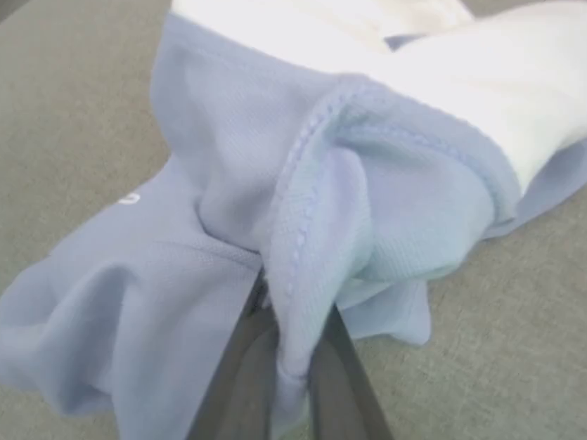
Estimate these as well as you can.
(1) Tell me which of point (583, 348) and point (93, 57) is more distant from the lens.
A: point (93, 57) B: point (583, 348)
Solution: A
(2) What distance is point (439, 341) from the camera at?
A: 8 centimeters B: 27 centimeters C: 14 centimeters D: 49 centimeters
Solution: C
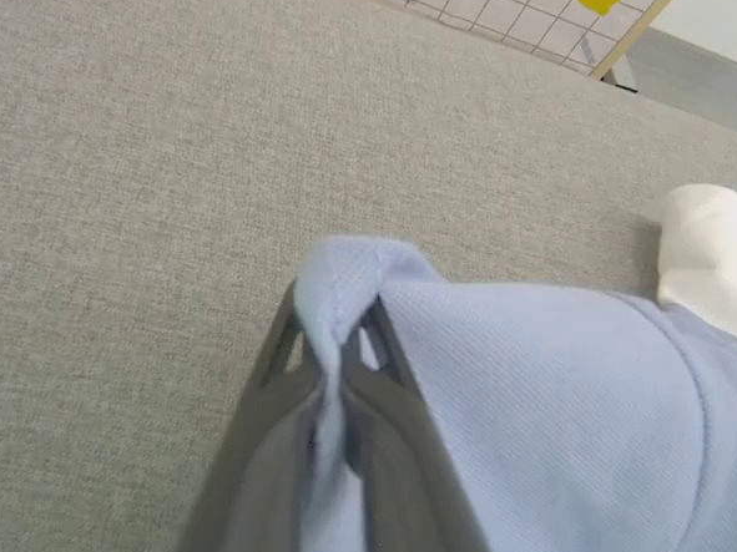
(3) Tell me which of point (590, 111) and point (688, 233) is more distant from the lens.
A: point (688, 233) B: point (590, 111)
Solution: B
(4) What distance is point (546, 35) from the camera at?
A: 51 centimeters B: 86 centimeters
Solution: B
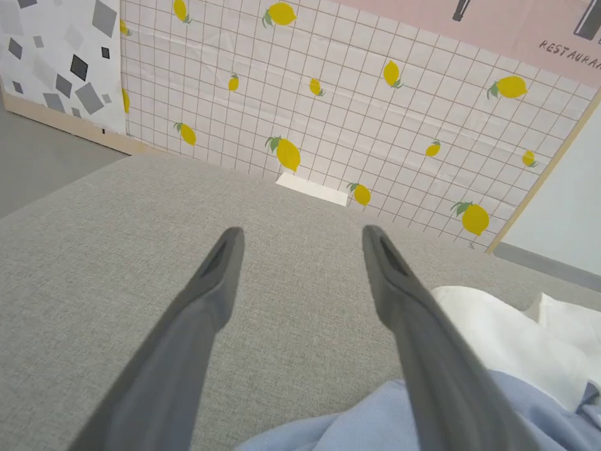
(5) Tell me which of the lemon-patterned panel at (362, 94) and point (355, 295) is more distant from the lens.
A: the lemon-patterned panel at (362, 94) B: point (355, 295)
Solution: A
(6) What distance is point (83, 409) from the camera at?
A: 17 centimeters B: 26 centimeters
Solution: A
